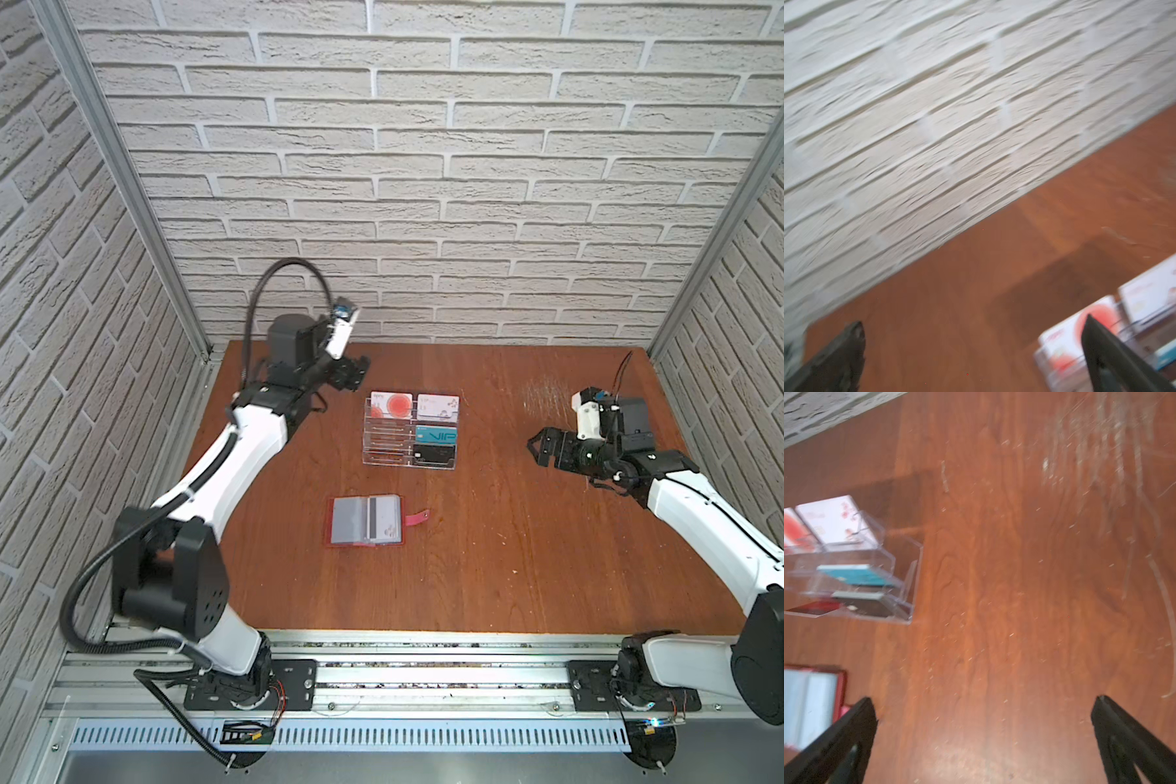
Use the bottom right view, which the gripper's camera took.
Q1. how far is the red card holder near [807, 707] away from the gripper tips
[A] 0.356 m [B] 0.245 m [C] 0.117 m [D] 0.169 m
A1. [A]

